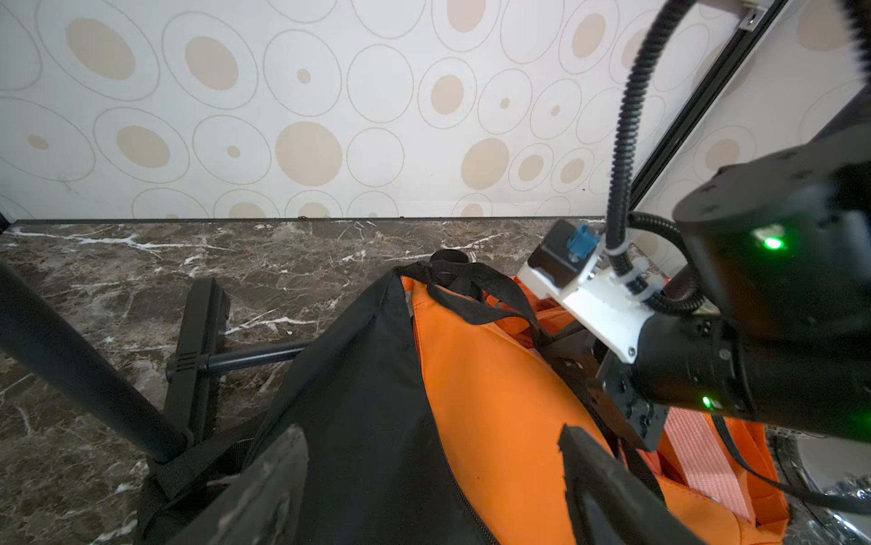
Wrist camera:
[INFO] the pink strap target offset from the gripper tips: 25.2 cm to the right, 18.9 cm down, 10.6 cm forward
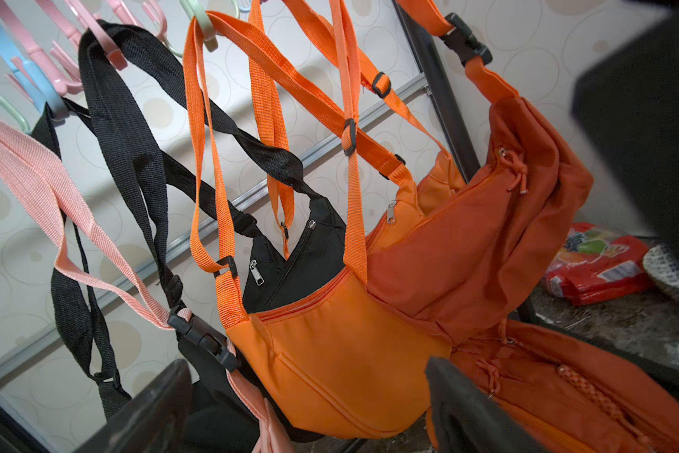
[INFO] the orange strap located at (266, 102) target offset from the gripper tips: 4.9 cm to the left, 6.9 cm up, 26.9 cm forward
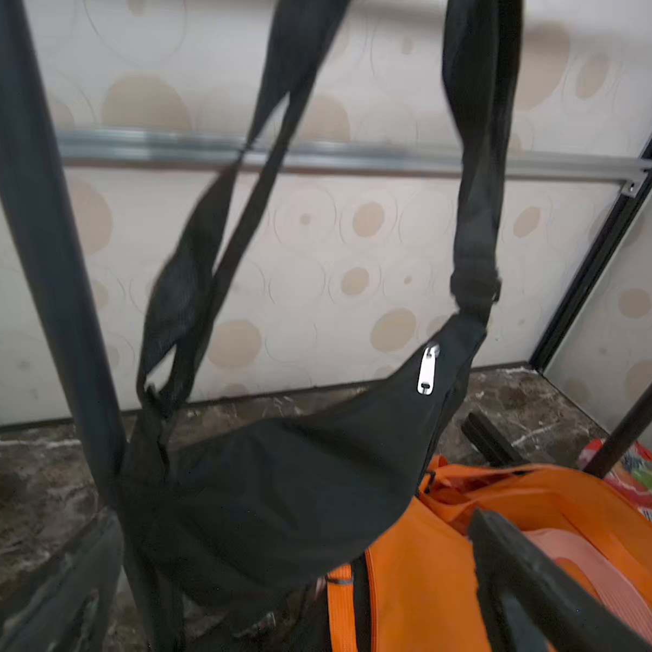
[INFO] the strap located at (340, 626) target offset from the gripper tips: 4.6 cm to the right, 32.6 cm down, 13.6 cm forward
